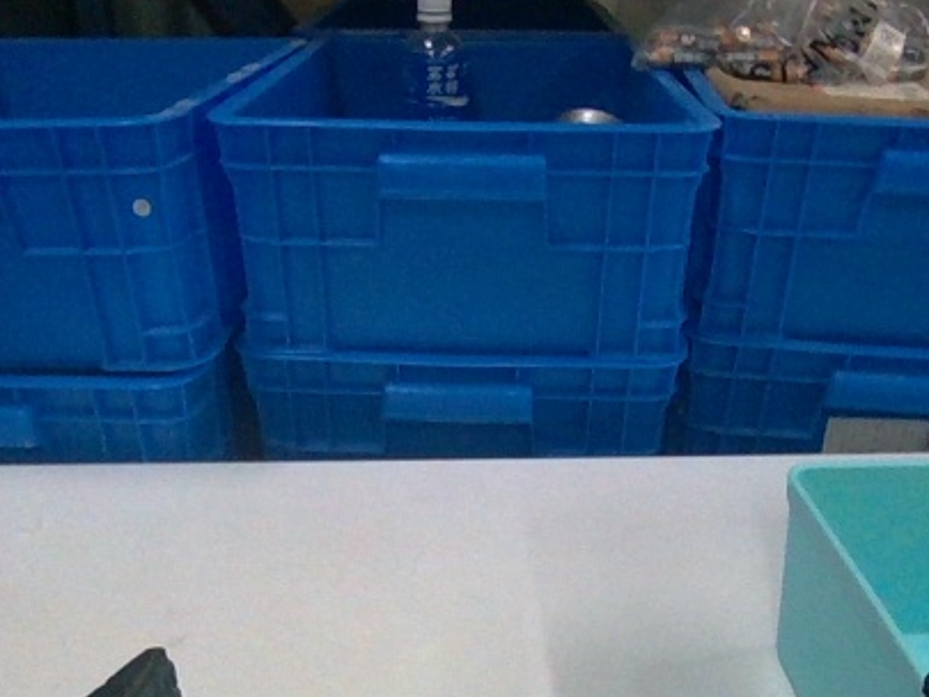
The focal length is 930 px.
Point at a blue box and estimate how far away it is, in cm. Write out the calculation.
Position in the image: (512, 232)
Opposite edges: (234, 191), (693, 196)
Size in the image = sqrt((693 - 234)**2 + (196 - 191)**2) = 459 px
Real size ~ 28.9 cm
Depth = focal length * real size / size in the image = 930 * 28.9 / 459 = 58.6 cm
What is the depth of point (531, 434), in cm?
66.3
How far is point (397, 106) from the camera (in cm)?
92.9
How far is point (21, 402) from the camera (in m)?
0.60
